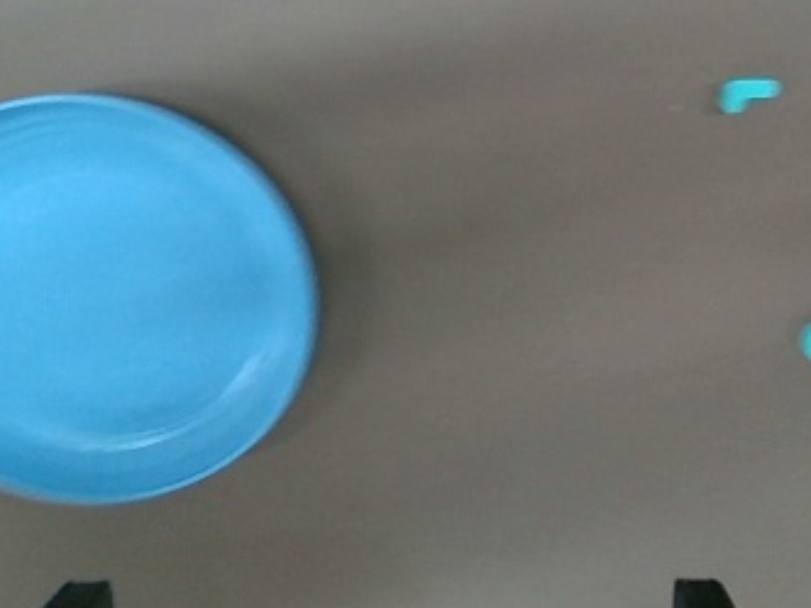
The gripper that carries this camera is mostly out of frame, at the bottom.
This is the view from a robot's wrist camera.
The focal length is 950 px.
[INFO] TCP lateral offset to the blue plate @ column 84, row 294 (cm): left by 16.4
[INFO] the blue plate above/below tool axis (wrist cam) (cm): up by 1.4
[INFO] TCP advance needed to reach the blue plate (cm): 27.8
